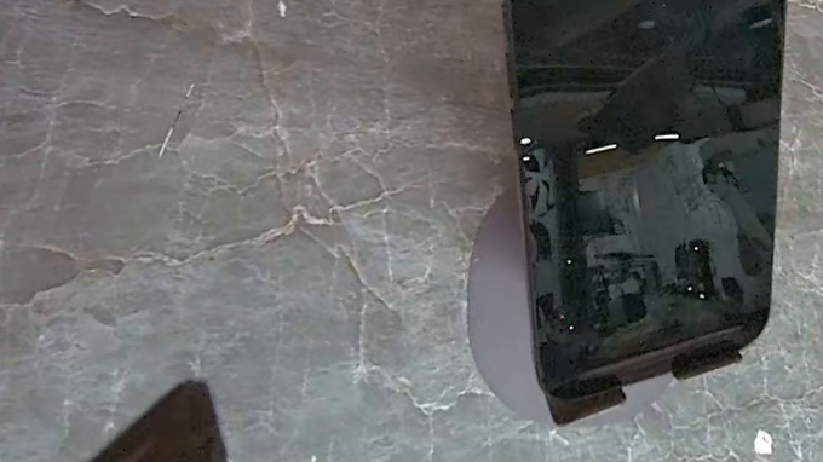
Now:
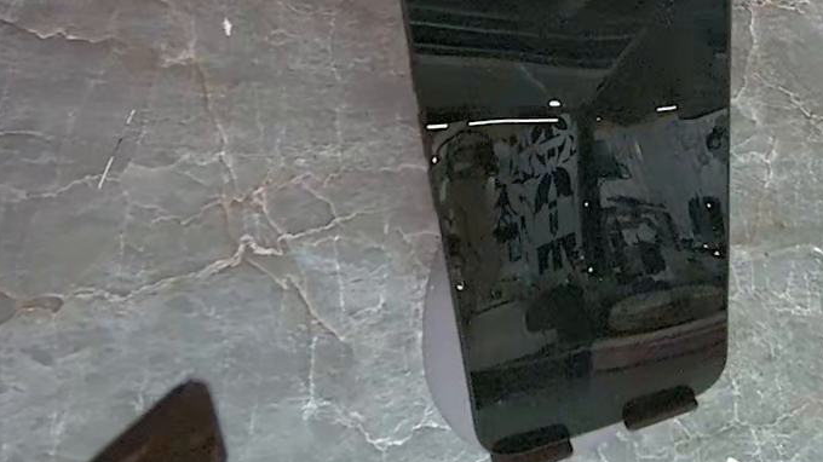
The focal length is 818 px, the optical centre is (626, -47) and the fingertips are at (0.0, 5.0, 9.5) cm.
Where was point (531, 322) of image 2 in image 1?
[568, 296]
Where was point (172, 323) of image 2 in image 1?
[228, 287]
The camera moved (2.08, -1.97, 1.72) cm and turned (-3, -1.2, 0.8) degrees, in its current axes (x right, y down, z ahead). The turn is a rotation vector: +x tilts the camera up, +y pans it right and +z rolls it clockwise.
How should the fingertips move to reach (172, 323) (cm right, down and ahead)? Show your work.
Same point in image 1: (228, 287)
Lens distortion: small
With the camera's turn undone = (228, 287) rotated by (3, 1.2, -0.8) degrees = (261, 240)
Parallax in x = 261 - 172 = 89 px
Pixels from centre = 261 - 626 = -365 px
Depth = (focal length * move right - pixels from centre * move ahead) / parallax = (818 * 2.08 - (-365) * 1.72) / 89 = (1701.44 - (-627.8)) / 89 = 2329.24 / 89 = 26.2 cm
Right of the camera: about -14.6 cm
Down from the camera: about 11.1 cm
From the fingertips = (right, down, depth) - fingertips = (-14.6, 11.1, 26.2) - (0.0, 5.0, 9.5) = (-14.6, 6.1, 16.7) cm
If I closed now, would that point be between the fingertips? no
